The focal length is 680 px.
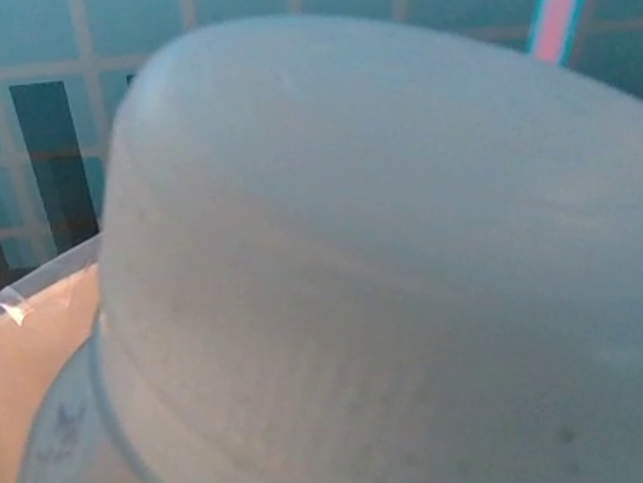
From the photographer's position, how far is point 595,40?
273 millimetres

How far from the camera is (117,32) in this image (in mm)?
238

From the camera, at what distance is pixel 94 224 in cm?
28.6

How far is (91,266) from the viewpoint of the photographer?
0.15 m

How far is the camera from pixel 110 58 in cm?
24.3

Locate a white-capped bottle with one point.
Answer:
(444, 299)
